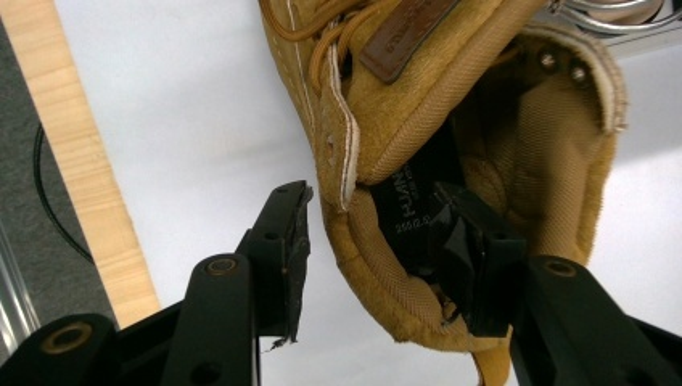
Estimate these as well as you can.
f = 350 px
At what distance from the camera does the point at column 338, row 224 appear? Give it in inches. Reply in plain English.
The camera is 4.2 inches from the point at column 338, row 224.
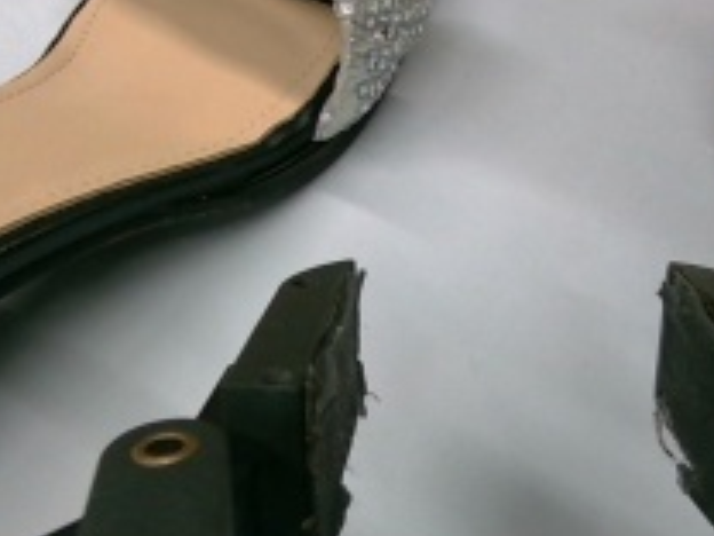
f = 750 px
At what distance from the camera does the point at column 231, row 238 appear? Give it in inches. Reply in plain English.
The camera is 6.6 inches from the point at column 231, row 238.
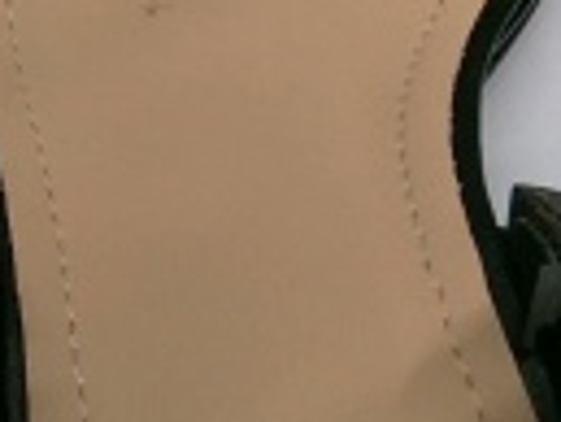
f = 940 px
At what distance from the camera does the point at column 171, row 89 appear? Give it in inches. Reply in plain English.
The camera is 3.4 inches from the point at column 171, row 89.
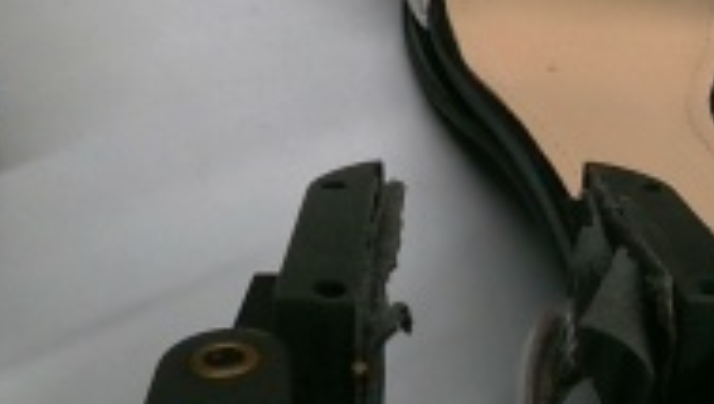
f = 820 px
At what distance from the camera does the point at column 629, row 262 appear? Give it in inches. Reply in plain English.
The camera is 3.4 inches from the point at column 629, row 262.
